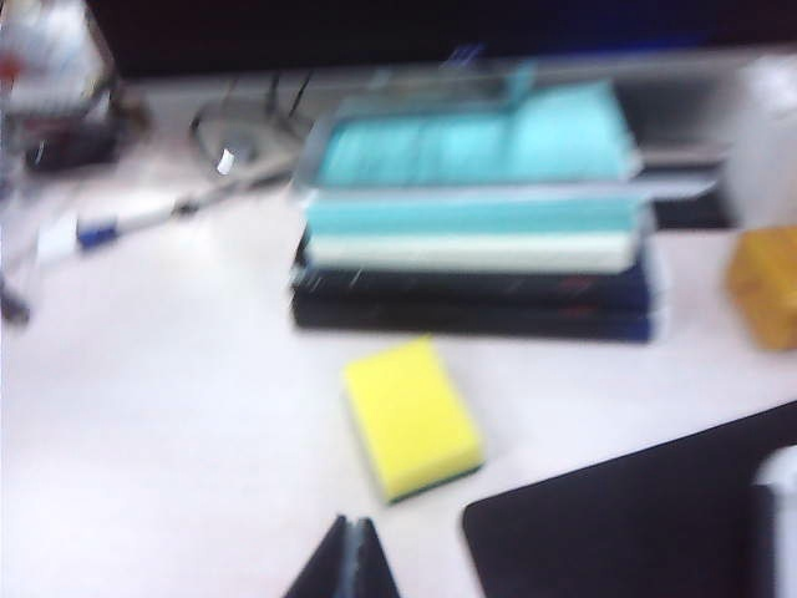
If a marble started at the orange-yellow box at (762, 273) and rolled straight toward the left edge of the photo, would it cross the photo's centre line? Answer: yes
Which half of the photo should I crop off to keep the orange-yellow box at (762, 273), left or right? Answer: left
